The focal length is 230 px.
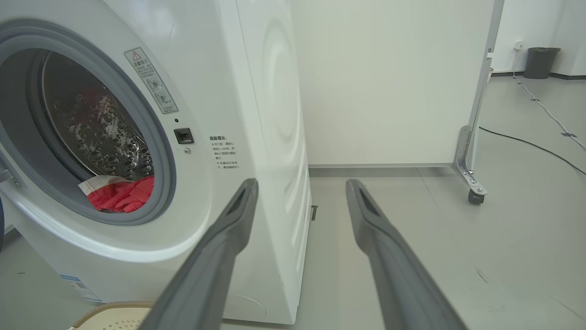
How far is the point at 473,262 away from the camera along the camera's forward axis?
609 mm

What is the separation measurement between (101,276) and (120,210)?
0.683 feet

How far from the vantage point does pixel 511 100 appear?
5.616 feet

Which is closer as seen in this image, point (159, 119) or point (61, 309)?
point (159, 119)

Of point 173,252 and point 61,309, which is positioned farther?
point 61,309

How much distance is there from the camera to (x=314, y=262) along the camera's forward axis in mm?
681

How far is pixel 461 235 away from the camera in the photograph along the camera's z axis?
2.275 feet

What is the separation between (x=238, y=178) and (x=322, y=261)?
47.9cm

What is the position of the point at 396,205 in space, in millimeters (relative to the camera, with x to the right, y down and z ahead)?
(405, 96, 853)

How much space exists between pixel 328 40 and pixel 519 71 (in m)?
3.151

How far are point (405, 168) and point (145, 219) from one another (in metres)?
1.035

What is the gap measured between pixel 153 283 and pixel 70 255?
7.82 inches

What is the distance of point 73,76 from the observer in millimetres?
485

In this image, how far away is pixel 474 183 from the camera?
81.0 cm

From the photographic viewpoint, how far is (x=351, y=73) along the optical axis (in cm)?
79.4

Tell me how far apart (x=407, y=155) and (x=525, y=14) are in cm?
290.6

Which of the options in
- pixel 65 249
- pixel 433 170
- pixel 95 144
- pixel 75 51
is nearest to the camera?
pixel 75 51

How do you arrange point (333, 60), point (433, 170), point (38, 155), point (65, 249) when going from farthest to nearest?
point (433, 170)
point (333, 60)
point (65, 249)
point (38, 155)

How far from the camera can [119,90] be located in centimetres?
28.2

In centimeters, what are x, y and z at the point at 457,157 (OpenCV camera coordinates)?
(66.9, -9.0, 88.3)

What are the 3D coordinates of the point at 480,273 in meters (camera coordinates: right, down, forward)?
(0.513, 0.251, 0.580)

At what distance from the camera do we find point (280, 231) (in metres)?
0.403
